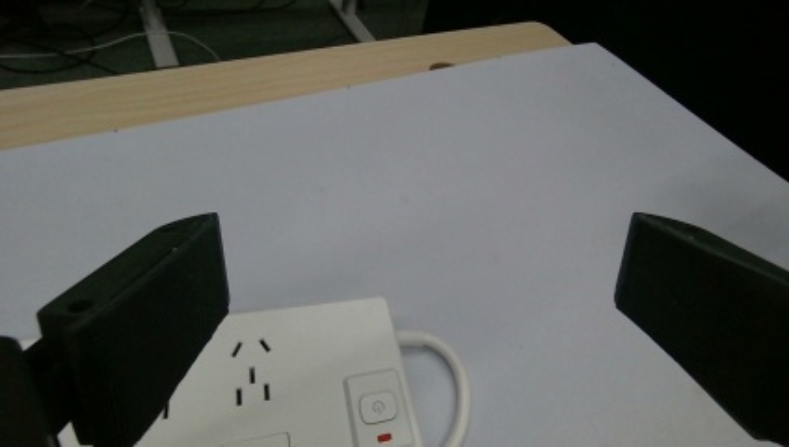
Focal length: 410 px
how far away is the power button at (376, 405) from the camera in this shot Around 19.7 centimeters.
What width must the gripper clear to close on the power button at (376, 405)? Around 1.6 centimeters.
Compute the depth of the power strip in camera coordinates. Around 19.8 centimeters.
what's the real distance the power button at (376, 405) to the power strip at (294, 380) Around 4.2 centimeters.
